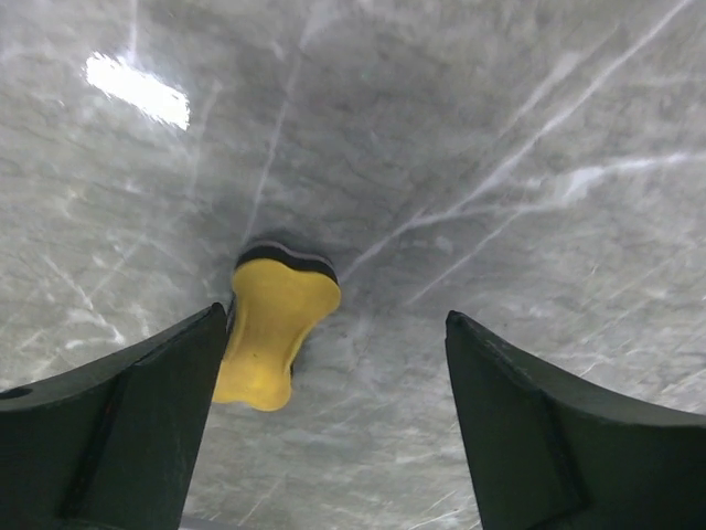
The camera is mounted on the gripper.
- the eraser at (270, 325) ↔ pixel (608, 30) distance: 150 mm.
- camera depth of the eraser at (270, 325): 160 mm.
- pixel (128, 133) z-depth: 138 mm.
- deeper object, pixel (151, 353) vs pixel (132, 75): Pixel (132, 75).
